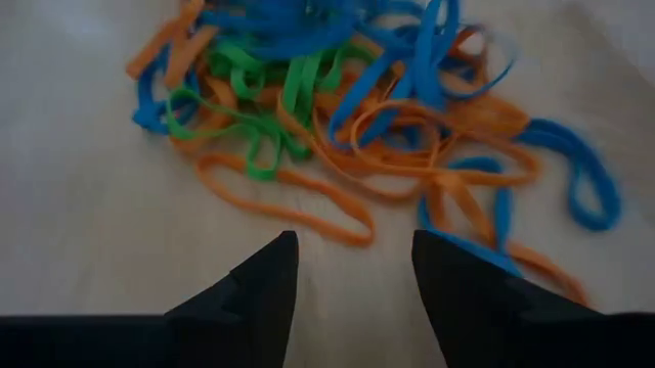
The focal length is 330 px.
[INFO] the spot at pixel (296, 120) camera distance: 14.4 cm
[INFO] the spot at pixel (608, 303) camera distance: 11.1 cm
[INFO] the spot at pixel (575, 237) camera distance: 12.3 cm
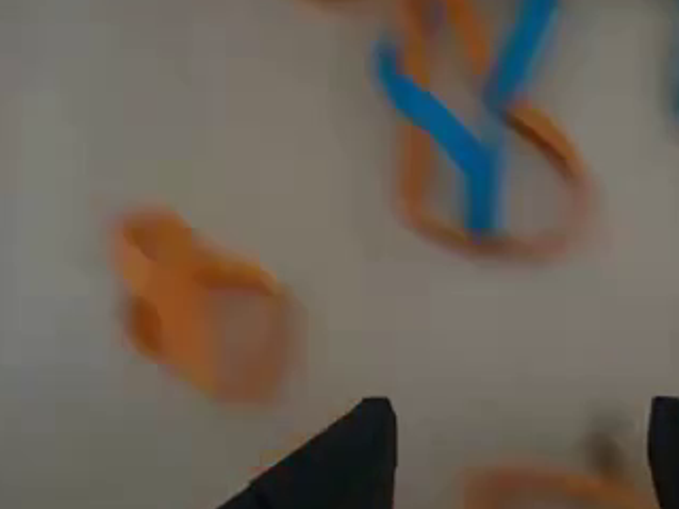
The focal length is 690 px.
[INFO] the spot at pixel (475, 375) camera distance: 13.9 cm
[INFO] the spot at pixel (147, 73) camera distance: 17.7 cm
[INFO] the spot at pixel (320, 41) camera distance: 16.8 cm
